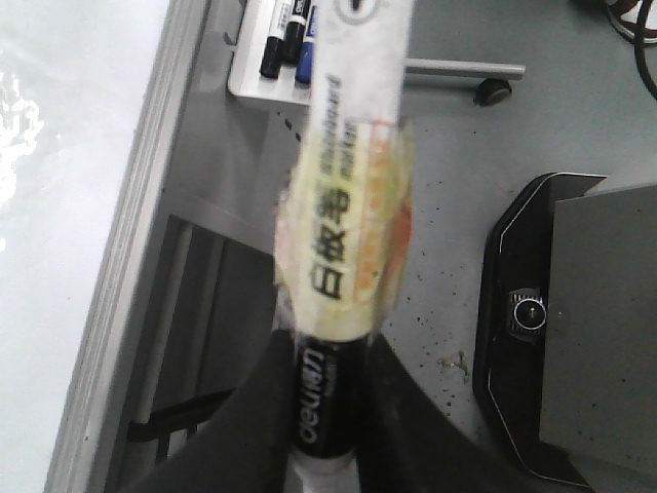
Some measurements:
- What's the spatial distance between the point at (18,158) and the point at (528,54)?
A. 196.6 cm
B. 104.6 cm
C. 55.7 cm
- B
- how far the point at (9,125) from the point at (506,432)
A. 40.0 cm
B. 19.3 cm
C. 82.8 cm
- C
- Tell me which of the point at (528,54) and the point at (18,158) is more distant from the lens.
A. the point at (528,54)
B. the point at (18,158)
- A
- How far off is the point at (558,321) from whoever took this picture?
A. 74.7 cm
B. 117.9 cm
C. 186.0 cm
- A
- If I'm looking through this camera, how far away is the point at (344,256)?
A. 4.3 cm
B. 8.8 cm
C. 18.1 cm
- B
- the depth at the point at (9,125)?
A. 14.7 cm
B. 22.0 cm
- B
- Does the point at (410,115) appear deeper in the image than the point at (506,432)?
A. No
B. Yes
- B
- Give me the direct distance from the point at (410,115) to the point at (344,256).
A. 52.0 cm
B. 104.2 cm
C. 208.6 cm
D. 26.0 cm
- B
